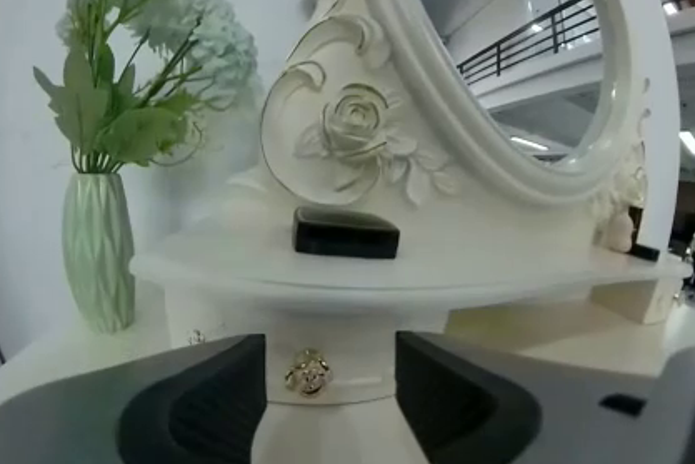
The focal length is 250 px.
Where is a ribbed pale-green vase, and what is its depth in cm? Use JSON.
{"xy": [99, 249], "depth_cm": 13.9}
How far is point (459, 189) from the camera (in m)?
0.252
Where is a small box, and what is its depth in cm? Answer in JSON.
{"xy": [345, 231], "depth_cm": 14.7}
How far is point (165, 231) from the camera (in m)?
0.272
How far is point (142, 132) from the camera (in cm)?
14.4
